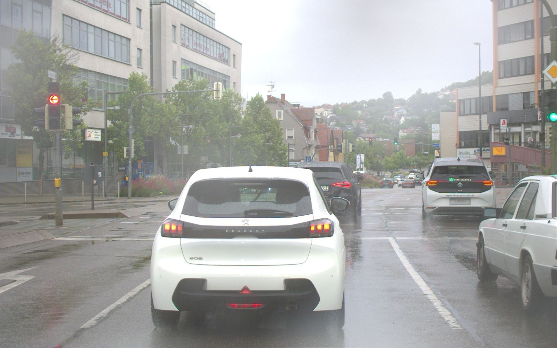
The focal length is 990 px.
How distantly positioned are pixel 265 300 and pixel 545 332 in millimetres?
2538

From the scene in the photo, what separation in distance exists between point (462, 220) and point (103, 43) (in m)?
57.1

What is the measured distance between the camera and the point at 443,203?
23.2 m

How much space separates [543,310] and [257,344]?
9.52ft

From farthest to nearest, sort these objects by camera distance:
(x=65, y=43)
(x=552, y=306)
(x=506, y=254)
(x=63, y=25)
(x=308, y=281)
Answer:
(x=63, y=25) → (x=65, y=43) → (x=506, y=254) → (x=552, y=306) → (x=308, y=281)

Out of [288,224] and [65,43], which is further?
[65,43]

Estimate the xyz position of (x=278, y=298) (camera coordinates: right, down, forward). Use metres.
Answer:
(0.01, 1.02, 7.95)

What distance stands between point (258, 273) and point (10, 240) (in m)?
10.0

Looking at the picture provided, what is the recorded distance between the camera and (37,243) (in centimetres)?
1760

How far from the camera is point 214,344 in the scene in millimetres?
7880

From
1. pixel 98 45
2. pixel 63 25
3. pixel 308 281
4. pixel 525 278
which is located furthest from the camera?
pixel 98 45

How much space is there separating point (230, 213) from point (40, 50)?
5170 cm

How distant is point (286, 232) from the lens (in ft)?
26.2

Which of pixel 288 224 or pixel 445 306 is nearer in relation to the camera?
pixel 288 224

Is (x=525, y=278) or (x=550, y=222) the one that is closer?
(x=550, y=222)

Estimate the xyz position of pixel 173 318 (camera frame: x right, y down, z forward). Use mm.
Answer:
(-833, 1185, 7991)

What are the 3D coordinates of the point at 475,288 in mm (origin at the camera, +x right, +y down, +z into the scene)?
(2369, 1393, 11845)

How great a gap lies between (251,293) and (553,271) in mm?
2851

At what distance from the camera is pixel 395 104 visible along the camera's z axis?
7995mm

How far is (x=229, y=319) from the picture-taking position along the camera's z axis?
7917mm

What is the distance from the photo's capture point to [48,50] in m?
58.1

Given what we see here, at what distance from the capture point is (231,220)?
26.3ft

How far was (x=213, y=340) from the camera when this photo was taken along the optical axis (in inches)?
312
